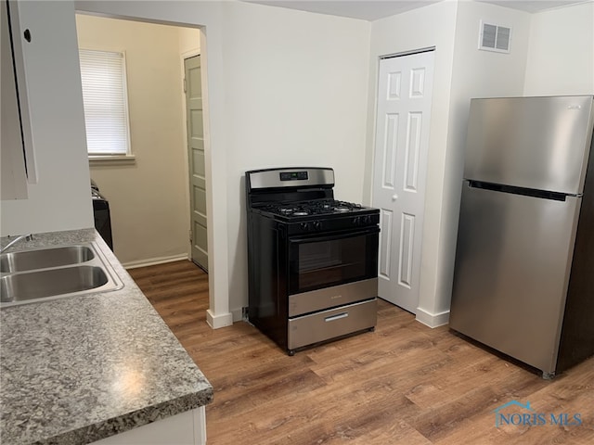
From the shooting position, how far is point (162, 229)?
15.2 feet

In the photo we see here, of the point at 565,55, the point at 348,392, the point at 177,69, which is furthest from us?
the point at 177,69

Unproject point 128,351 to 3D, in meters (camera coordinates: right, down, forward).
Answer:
(-0.41, 0.32, 1.10)

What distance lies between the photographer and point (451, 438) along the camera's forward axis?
2.09 metres

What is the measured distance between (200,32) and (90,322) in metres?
2.15

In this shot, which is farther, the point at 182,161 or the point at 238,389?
the point at 182,161

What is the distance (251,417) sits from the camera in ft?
7.34

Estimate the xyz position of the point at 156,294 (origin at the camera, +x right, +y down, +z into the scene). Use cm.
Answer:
(-122, 62, 387)

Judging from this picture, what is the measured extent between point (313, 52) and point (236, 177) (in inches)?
42.7

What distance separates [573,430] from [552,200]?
45.4 inches

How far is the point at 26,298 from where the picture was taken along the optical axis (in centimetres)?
167

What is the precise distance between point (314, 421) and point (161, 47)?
362 centimetres

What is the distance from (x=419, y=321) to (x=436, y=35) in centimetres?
201

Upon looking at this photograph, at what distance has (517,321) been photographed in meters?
2.68

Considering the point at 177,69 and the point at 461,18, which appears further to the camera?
the point at 177,69

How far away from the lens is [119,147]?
4234 mm

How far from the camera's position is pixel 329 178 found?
3.41m

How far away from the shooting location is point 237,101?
3.02 metres

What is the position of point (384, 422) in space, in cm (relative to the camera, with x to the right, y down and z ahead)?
(43, 99, 221)

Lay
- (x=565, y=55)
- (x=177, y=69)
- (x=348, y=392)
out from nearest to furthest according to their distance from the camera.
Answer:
(x=348, y=392) → (x=565, y=55) → (x=177, y=69)

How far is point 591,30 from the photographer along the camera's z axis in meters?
2.78

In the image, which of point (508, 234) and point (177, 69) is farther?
point (177, 69)

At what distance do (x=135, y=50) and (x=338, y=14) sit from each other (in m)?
2.01
